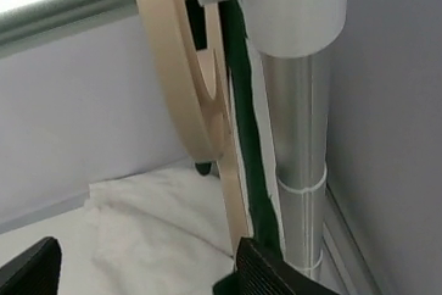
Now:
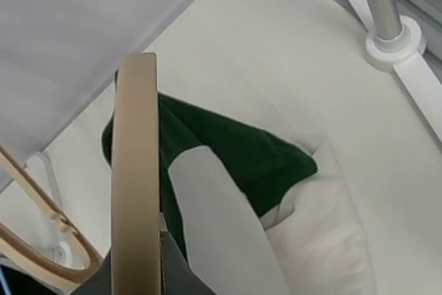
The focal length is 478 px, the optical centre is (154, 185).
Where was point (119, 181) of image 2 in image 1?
moved
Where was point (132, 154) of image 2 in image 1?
moved
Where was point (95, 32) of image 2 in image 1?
[41, 174]
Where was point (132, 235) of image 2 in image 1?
moved
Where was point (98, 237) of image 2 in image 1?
out of view
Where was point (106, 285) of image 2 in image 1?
on the gripper
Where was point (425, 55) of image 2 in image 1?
out of view
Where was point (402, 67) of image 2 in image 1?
out of view
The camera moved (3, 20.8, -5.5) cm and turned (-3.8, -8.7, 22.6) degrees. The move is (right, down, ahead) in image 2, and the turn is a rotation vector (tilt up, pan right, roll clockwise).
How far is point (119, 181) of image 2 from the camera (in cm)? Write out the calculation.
Same point in image 1: it moved, so can't triangulate
Depth: about 8.4 cm
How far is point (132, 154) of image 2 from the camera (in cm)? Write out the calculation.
Same point in image 1: it moved, so can't triangulate
Depth: about 8.7 cm
